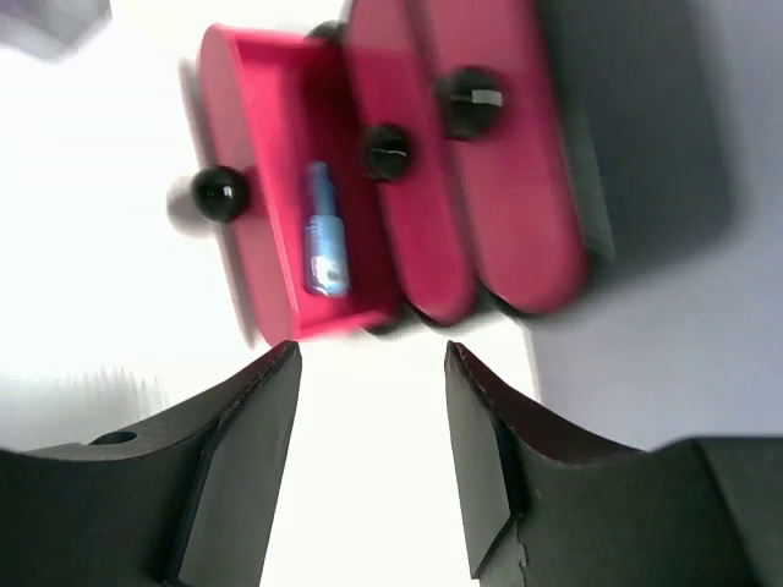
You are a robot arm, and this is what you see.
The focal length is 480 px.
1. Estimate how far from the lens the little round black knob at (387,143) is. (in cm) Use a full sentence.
The camera's distance to the little round black knob at (387,143) comes out to 23.7 cm.
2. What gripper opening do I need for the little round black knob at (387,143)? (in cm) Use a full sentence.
The little round black knob at (387,143) measures 2.4 cm across.
